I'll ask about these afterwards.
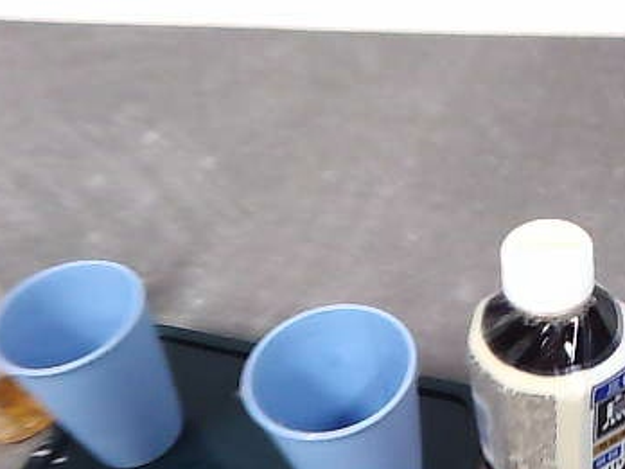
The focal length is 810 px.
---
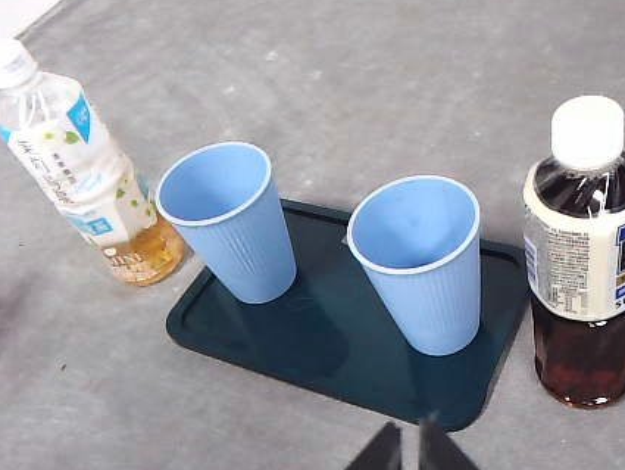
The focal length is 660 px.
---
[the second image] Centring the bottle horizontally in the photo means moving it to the left.
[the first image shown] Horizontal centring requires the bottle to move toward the left.
